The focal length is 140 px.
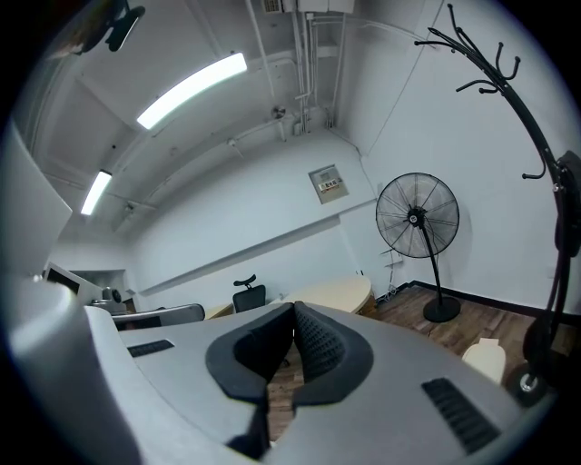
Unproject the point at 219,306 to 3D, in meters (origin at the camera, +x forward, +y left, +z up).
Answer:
(2.237, 1.354, -1.314)

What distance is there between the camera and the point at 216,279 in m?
2.329

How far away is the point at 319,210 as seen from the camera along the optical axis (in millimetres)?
2158

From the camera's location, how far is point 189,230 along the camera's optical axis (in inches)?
93.76

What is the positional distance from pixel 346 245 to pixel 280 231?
106.7cm

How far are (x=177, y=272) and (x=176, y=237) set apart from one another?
0.731 metres

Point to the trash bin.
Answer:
(484,360)

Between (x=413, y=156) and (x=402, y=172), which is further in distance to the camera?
(x=402, y=172)

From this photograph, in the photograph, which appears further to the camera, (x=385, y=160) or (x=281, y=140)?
(x=281, y=140)

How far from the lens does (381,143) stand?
1547 millimetres

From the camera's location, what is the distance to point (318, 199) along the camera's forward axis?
2181 mm

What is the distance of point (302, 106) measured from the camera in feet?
5.979

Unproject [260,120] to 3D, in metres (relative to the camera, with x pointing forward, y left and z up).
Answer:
(2.015, 0.559, 2.016)

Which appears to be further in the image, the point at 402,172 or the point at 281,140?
the point at 281,140

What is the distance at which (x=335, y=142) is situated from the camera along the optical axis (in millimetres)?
2284

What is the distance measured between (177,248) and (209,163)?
1.831 meters

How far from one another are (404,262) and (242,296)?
8.578 ft

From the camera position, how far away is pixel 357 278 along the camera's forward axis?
1201mm
